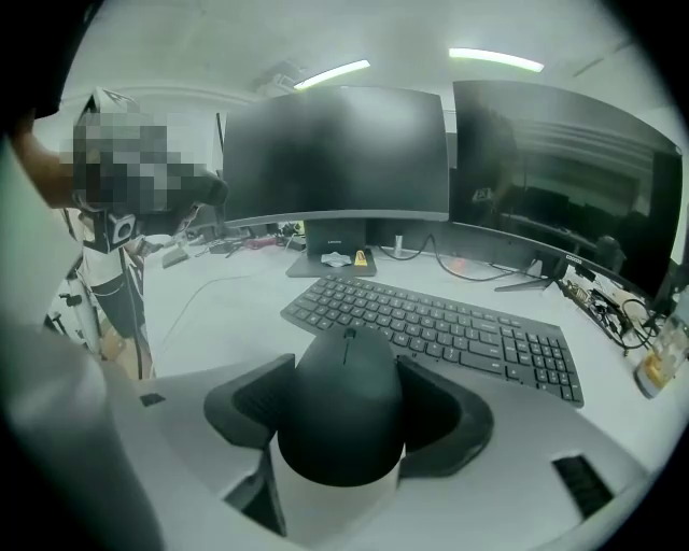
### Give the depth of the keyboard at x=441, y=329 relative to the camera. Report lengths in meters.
0.176 m

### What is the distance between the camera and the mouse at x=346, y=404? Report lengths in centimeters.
7.2 cm

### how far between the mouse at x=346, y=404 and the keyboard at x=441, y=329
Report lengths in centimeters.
15.7 cm

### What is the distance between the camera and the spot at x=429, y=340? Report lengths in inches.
6.6 in

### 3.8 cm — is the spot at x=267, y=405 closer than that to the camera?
no

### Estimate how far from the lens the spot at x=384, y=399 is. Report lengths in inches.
2.9 in

